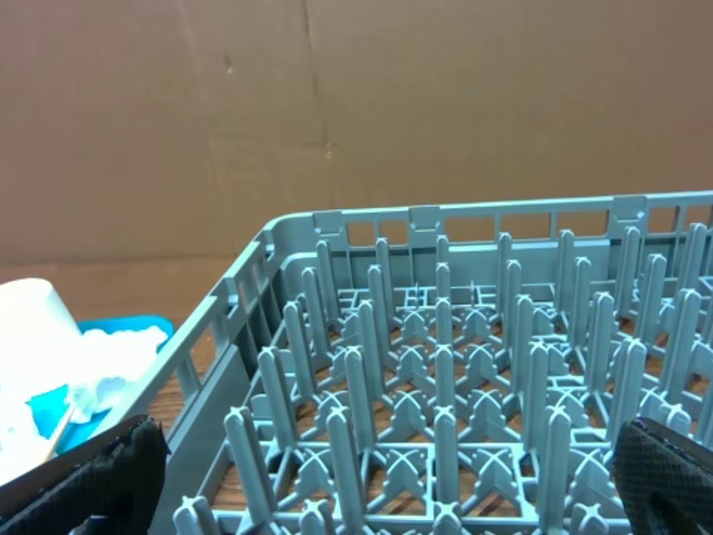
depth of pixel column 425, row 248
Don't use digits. Forty-seven centimetres.
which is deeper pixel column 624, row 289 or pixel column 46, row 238 Pixel column 46, row 238.
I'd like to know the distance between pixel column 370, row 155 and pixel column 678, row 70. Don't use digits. Thirty-five centimetres.
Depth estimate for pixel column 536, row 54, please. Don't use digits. Fifty centimetres.
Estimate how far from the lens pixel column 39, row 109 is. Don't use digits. Sixty-three centimetres.
